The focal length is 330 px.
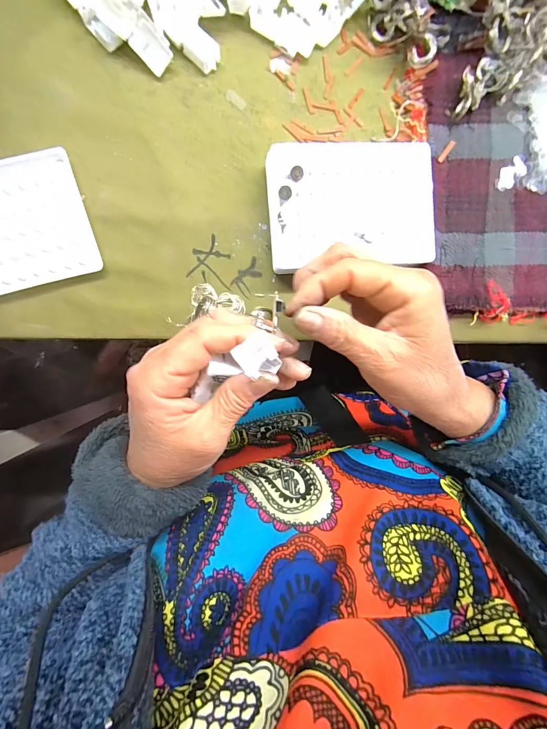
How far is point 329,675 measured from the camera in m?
0.148

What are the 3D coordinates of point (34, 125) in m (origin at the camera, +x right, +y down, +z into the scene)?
(-0.184, -0.184, 0.256)

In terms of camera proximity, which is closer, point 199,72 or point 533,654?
point 533,654

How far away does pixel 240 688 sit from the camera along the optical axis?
0.155 meters

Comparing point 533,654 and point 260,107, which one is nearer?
point 533,654

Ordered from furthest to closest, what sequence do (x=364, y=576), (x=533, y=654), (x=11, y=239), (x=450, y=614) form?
(x=11, y=239)
(x=364, y=576)
(x=450, y=614)
(x=533, y=654)

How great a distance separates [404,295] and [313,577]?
17.0cm

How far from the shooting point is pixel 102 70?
25.9 cm

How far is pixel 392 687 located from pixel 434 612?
39 millimetres

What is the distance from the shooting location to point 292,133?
28.1 centimetres

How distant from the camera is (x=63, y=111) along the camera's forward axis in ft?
0.848

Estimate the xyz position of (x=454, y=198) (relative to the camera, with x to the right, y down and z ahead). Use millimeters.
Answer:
(157, -144, 287)

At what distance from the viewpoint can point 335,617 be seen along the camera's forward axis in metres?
0.165

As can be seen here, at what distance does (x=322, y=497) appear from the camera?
0.777 ft

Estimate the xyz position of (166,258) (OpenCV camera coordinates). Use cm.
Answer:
(-8.7, -8.7, 27.0)

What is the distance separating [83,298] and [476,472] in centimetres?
32.2

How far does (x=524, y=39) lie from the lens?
0.880ft

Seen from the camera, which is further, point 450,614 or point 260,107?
point 260,107

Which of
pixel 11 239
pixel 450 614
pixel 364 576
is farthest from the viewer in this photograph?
pixel 11 239

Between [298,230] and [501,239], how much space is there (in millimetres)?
187

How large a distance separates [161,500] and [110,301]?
0.161 m

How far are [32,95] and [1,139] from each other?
1.64 inches

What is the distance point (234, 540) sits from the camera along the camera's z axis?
0.224 m
